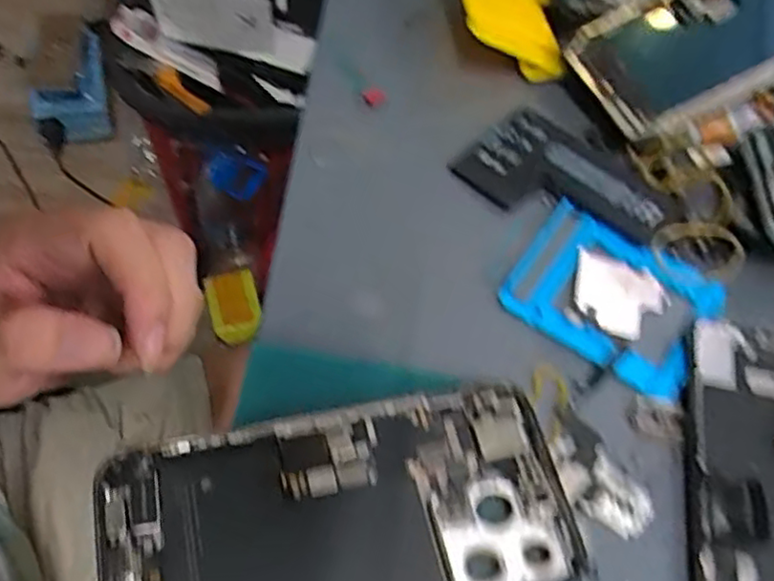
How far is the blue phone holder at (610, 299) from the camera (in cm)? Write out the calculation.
Edges: (499, 286), (684, 385)
True size: about 9.2 cm
Size in pixels = sqrt((684 - 499)^2 + (385 - 286)^2) = 210 px
Focal length: about 670 px
Depth = focal length * true size / size in pixels = 670 * 9.2 / 210 = 29.4 cm
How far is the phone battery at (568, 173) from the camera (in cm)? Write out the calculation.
Edges: (477, 138), (655, 232)
True size: about 9.7 cm
Size in pixels = sqrt((655 - 477)^2 + (232 - 138)^2) = 201 px
Depth = focal length * true size / size in pixels = 670 * 9.7 / 201 = 32.3 cm
